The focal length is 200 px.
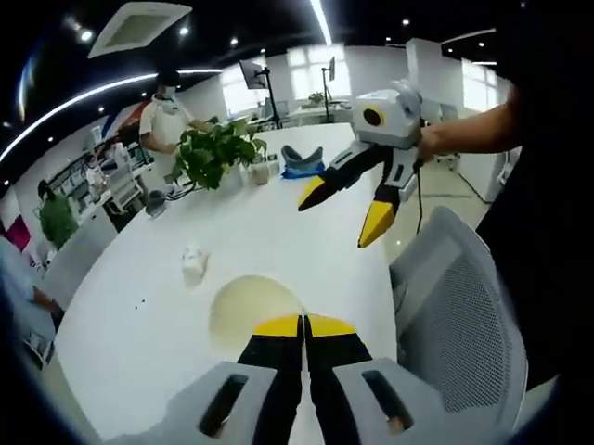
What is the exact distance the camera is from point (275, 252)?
1.531 feet

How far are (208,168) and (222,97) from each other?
17.835ft

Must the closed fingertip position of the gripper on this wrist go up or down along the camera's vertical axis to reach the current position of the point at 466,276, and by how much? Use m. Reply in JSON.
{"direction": "down", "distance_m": 0.029}

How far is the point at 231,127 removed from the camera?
0.68 m

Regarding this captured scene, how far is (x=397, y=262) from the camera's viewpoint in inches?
14.38

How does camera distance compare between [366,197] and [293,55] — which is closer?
[366,197]

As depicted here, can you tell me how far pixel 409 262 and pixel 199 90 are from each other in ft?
21.55

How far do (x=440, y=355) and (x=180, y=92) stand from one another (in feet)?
23.78

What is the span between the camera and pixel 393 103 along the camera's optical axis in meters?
0.17

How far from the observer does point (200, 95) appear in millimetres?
4397

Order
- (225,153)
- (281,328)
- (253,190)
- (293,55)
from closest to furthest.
(281,328), (225,153), (253,190), (293,55)

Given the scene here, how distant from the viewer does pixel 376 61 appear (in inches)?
137.30

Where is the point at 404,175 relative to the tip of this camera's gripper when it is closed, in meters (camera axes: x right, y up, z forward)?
(0.112, 0.101, 0.061)

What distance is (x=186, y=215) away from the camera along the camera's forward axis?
0.70 metres

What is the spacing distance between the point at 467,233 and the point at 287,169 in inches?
27.16

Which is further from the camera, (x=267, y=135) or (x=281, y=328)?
(x=267, y=135)

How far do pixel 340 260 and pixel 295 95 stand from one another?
17.913 feet

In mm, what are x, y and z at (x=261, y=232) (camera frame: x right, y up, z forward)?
(-113, -27, 539)

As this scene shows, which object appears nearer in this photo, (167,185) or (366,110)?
(366,110)

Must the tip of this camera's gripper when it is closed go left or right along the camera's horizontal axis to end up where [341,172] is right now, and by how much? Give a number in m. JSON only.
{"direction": "right", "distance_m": 0.053}

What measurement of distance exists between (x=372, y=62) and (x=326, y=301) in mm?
5606

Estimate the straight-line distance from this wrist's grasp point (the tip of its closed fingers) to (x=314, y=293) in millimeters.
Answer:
255

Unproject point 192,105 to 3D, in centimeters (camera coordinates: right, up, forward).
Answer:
(-338.7, 364.6, 459.0)

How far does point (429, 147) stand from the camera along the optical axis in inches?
8.38

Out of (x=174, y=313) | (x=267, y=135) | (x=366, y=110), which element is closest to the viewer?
(x=366, y=110)

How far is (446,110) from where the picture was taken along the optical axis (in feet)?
6.45

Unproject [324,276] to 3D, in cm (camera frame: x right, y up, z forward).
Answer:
(4.7, -11.1, 39.1)
